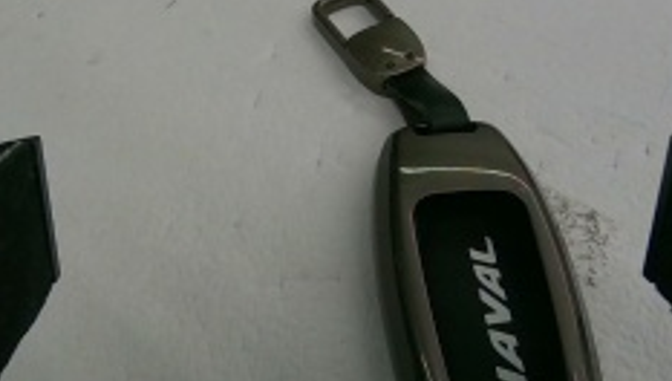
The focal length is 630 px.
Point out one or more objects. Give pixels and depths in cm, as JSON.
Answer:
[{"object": "key fob", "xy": [485, 295], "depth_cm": 13.8}]

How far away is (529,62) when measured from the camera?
0.622 ft

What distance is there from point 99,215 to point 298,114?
0.061 meters

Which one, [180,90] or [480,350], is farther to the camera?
[180,90]

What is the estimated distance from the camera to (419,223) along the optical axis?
143mm

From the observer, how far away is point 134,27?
19.5 centimetres

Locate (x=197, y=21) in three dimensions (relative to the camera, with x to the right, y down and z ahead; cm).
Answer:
(-4.5, -5.5, 19.7)

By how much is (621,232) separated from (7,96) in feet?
0.570

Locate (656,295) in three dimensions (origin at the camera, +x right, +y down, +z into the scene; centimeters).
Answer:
(7.2, 2.4, 15.2)

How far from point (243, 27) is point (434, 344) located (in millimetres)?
117

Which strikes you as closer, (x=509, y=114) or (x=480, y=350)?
(x=480, y=350)

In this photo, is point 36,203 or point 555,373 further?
point 555,373

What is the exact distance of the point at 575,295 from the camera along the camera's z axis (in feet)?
0.442

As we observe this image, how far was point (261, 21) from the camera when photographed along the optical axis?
19.7 cm

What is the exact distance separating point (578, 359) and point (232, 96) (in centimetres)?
11.1

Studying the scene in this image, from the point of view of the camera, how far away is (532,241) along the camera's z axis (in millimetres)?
140

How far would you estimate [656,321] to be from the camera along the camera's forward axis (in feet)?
0.488

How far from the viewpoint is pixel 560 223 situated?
161 millimetres
